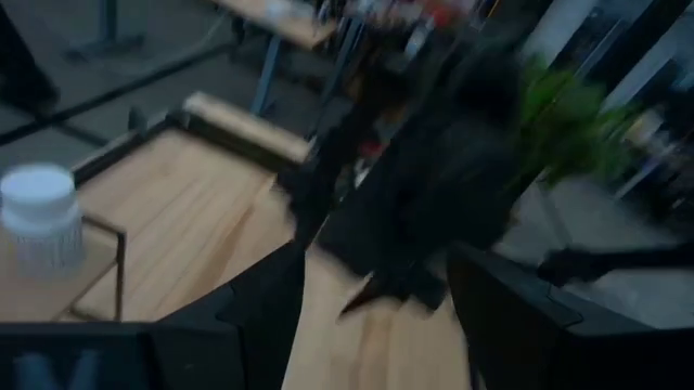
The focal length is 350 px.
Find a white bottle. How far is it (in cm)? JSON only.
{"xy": [39, 212], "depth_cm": 26.3}
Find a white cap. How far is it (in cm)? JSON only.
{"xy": [37, 185], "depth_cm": 26.8}
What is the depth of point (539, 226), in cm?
304.9
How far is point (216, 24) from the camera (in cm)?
370.1
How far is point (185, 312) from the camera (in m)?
0.06
